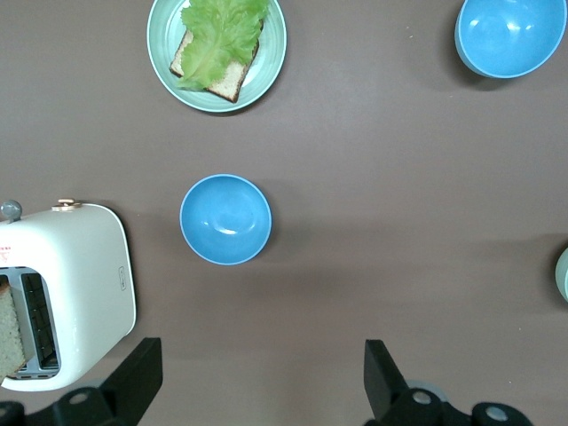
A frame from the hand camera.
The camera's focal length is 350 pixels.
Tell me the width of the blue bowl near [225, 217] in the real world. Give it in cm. 13.4 cm
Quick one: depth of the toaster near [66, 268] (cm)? 41.4 cm
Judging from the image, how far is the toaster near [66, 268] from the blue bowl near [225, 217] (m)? 0.223 m
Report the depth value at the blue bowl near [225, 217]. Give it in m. 0.542 m
